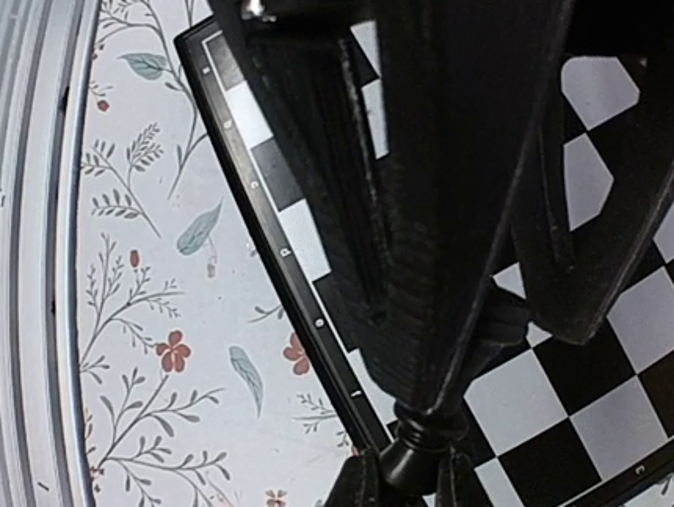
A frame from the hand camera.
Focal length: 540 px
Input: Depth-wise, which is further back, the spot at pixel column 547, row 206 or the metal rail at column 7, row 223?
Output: The metal rail at column 7, row 223, by depth.
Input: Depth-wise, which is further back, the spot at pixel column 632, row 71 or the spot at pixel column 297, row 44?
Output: The spot at pixel column 632, row 71, by depth.
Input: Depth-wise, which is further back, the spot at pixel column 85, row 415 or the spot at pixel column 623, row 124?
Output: The spot at pixel column 85, row 415, by depth.
